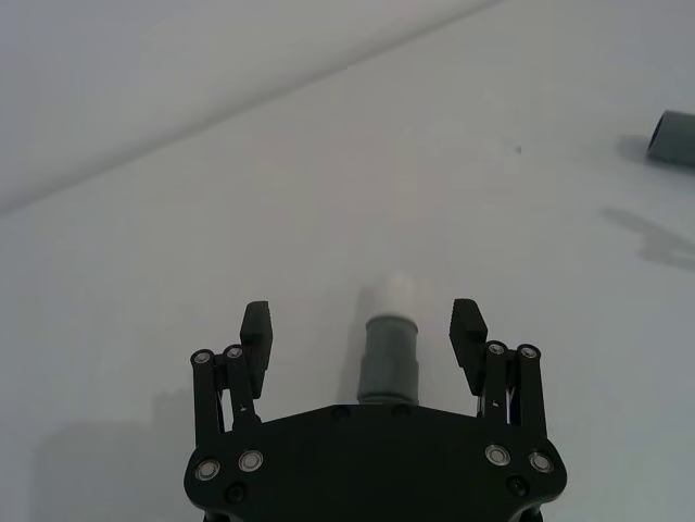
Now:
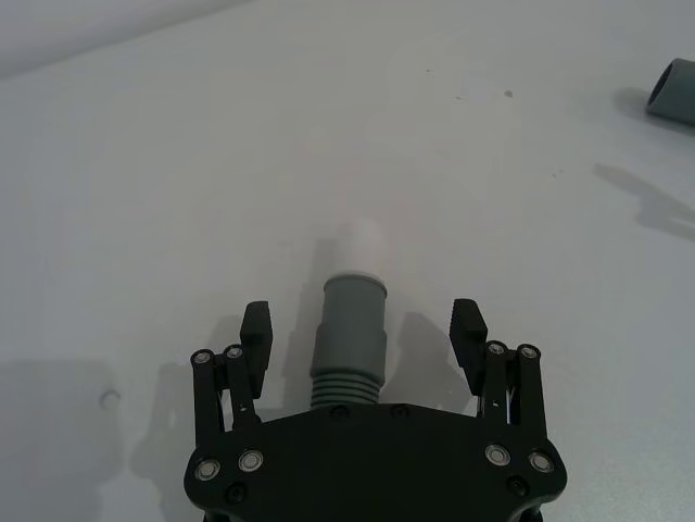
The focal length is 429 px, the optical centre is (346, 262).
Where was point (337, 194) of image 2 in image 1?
[372, 262]
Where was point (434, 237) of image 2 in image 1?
[455, 294]
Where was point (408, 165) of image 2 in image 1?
[431, 234]
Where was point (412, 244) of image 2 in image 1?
[436, 301]
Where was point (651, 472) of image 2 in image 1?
[656, 491]
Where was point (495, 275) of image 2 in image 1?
[509, 324]
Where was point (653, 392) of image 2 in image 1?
[656, 420]
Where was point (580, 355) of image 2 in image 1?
[587, 389]
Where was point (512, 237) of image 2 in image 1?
[522, 290]
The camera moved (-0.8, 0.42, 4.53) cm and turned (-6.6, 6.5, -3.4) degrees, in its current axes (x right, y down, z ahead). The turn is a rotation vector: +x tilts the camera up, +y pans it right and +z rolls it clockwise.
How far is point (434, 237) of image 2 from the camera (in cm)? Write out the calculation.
In image 1: (455, 294)
Lens distortion: small
With the camera's turn undone = (455, 294) rotated by (6.6, -6.5, 3.4) degrees = (404, 249)
Shift in x = 404 - 434 = -30 px
Pixels from centre = 404 - 346 = 58 px
Depth = (focal length * move right - pixels from centre * move ahead) / shift = (429 * (-0.8) - 58 * 4.53) / (-30) = (-343.2 - 262.74) / (-30) = -605.94 / (-30) = 20.2 cm
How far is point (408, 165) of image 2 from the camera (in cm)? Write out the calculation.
In image 1: (431, 234)
Lens distortion: small
With the camera's turn undone = (431, 234) rotated by (6.6, -6.5, 3.4) degrees = (385, 188)
Shift in x = 385 - 408 = -23 px
Pixels from centre = 385 - 346 = 39 px
Depth = (focal length * move right - pixels from centre * move ahead) / shift = (429 * (-0.8) - 39 * 4.53) / (-23) = (-343.2 - 176.67) / (-23) = -519.87 / (-23) = 22.6 cm
